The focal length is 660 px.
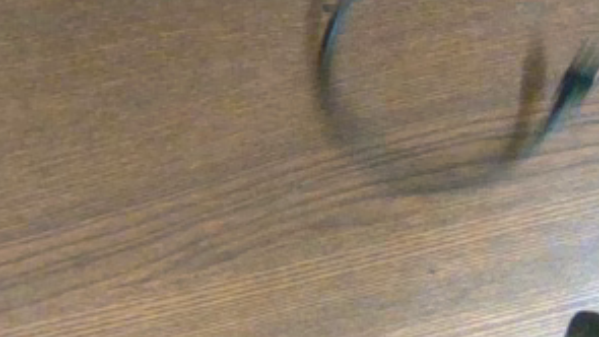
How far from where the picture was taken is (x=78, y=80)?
0.320 metres

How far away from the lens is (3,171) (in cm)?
31.1

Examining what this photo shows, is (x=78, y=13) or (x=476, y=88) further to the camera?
(x=476, y=88)

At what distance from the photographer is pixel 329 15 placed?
0.343m

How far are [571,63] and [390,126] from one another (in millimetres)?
108

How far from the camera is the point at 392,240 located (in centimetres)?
34.0

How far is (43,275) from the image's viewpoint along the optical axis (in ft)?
1.021

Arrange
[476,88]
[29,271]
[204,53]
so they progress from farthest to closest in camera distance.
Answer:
[476,88] → [204,53] → [29,271]

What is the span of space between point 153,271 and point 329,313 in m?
0.089

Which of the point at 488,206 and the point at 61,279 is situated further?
the point at 488,206

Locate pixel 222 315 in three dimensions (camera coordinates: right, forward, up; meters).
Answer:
(-0.038, 0.324, -0.070)

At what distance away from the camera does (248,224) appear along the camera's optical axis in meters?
0.328

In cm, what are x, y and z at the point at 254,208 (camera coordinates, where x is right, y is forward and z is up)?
(-2.3, 32.9, -1.9)

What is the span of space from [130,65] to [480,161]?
18.6 centimetres

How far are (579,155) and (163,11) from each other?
232 millimetres

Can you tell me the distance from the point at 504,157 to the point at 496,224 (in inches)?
1.38

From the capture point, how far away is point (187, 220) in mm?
324

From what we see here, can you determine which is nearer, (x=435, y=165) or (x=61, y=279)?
(x=61, y=279)

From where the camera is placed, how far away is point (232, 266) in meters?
0.326

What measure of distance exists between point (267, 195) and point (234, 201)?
0.016m

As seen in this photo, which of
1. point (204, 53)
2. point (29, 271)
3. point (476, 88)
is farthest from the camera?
point (476, 88)

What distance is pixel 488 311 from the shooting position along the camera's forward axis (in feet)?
1.132

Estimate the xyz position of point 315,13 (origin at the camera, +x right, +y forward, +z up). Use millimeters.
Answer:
(8, 342, 82)
